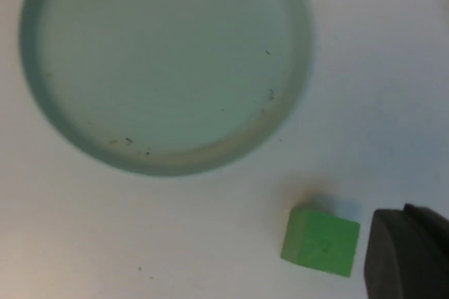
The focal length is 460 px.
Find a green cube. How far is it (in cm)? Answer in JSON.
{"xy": [322, 234], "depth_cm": 27.2}
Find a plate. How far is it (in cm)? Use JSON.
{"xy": [167, 26], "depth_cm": 31.0}
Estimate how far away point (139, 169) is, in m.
0.286
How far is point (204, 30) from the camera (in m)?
0.315
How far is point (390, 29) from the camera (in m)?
0.359
